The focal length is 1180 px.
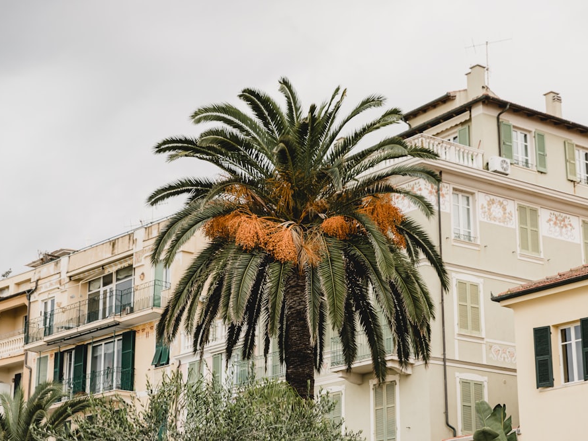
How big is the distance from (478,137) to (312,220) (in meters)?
13.0

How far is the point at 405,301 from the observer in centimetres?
2731

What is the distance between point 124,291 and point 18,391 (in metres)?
10.3

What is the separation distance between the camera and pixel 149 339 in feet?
161

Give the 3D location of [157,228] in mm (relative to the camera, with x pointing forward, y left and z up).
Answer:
(49573, 5756, -334)

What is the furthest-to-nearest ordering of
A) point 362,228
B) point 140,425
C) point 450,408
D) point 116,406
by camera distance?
1. point 116,406
2. point 450,408
3. point 362,228
4. point 140,425

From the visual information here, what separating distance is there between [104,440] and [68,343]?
100 feet

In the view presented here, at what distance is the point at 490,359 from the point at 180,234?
13474 mm

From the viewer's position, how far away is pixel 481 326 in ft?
122

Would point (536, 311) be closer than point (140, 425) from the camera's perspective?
No

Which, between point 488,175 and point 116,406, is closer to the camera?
point 488,175

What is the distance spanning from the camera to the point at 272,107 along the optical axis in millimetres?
28915

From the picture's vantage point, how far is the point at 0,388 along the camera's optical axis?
57.7 meters

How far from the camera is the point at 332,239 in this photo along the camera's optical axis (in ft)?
90.2

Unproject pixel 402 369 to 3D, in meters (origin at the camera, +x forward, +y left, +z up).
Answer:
(35.65, -3.29, -4.53)

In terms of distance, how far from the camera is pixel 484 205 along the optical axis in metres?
38.6

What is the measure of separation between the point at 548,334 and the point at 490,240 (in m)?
9.42

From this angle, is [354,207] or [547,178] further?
[547,178]

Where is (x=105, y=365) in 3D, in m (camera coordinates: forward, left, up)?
(51.42, 8.21, -6.31)

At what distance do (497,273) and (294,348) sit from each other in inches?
499

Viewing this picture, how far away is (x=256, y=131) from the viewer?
28.7 m

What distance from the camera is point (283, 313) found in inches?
1176

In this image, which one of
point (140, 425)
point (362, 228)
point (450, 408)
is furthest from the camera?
point (450, 408)
